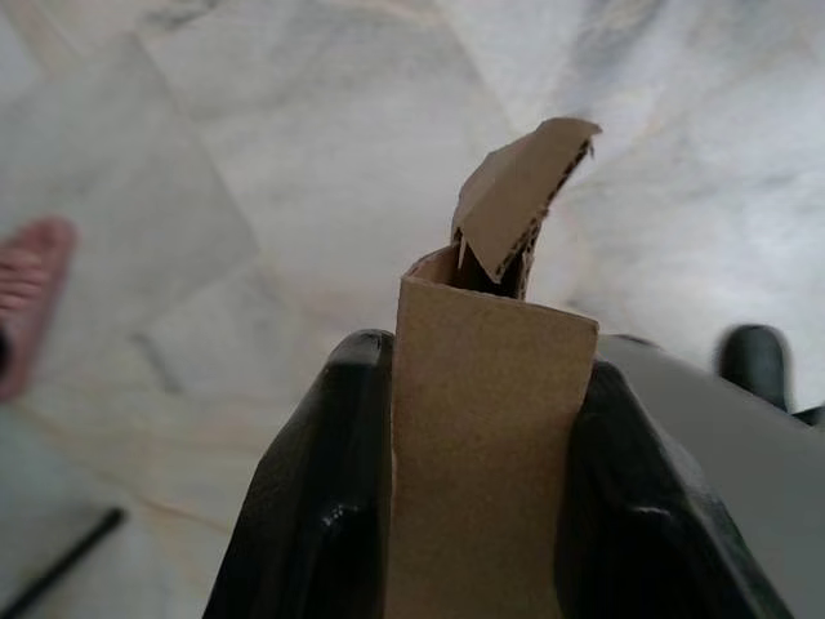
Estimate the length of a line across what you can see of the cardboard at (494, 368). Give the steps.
Physical size ≈ 2.8 cm
Opposite edges: (393, 365), (589, 372)
Apparent size = sqrt((589 - 393)^2 + (372 - 365)^2) = 196 px
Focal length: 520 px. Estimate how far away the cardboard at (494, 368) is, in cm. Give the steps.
Distance = focal length * physical size / apparent size = 520 * 2.8 / 196 = 7.4 cm
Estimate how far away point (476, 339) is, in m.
0.07
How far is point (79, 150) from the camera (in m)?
0.76
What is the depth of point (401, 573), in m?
0.09
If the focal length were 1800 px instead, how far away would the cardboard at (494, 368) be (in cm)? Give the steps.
Distance = focal length * physical size / apparent size = 1800 * 2.8 / 196 = 25.7 cm
